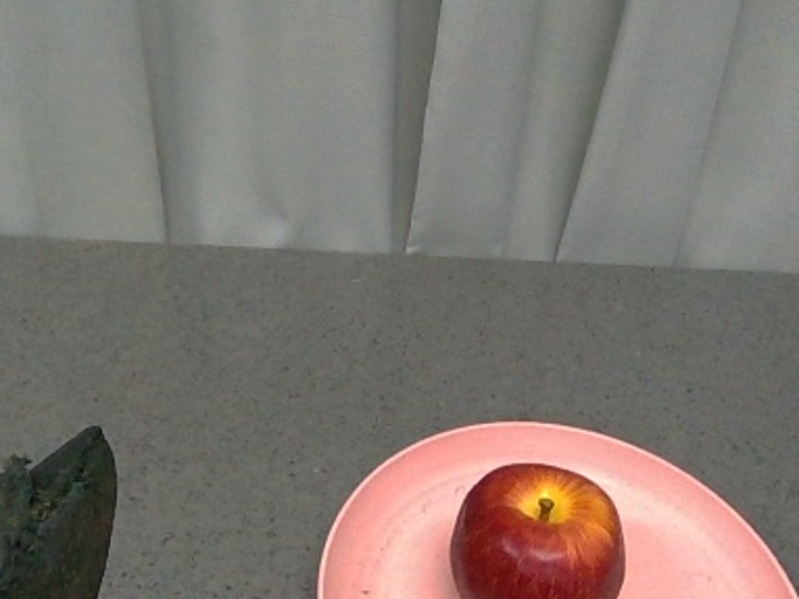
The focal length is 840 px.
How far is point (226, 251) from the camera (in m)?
0.699
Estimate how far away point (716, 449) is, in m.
0.522
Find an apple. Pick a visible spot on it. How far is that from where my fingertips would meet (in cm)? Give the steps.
Where the fingertips would meet: pixel (460, 454), depth ≈ 10.2 cm
Apple: pixel (537, 535), depth ≈ 35.5 cm
Ahead = object depth - fingertip depth = 35.5 - 10.2 = 25.3 cm
Right of the fingertips ≈ 5.8 cm
Down from the fingertips ≈ 8.1 cm
Straight-line distance = sqrt(ahead^2 + right^2 + down^2) = sqrt(25.3^2 + 5.8^2 + 8.1^2) = 27.2 cm
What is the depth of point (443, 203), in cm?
67.7
